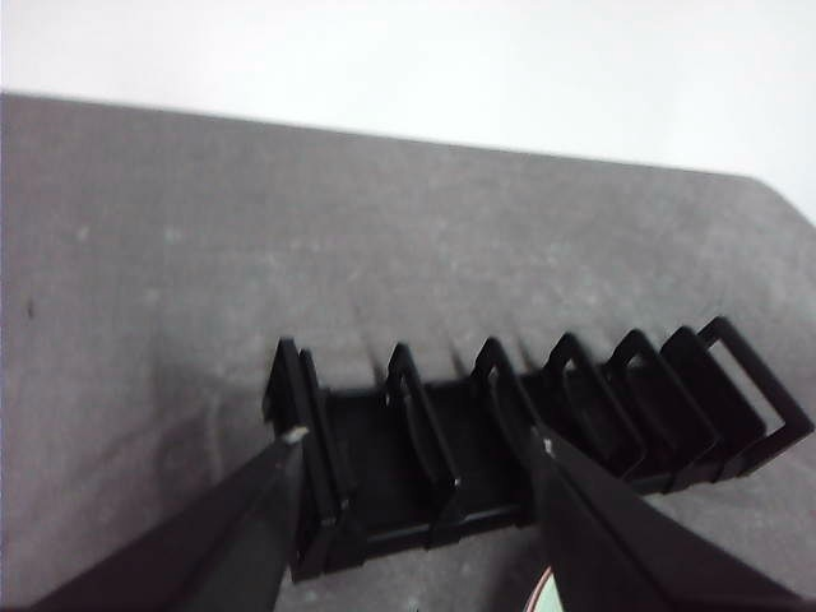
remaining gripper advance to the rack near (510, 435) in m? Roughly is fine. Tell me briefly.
About 0.25 m.

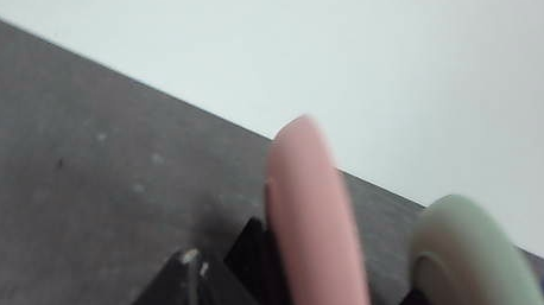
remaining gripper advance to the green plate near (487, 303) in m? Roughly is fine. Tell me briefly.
About 0.16 m.

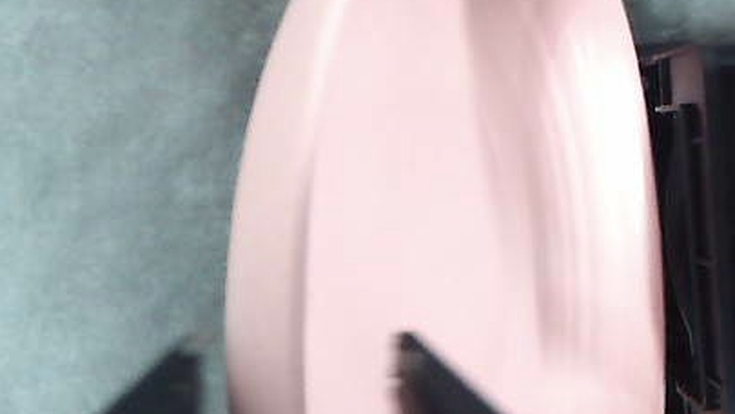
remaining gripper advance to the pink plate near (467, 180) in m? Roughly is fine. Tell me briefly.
About 0.09 m.

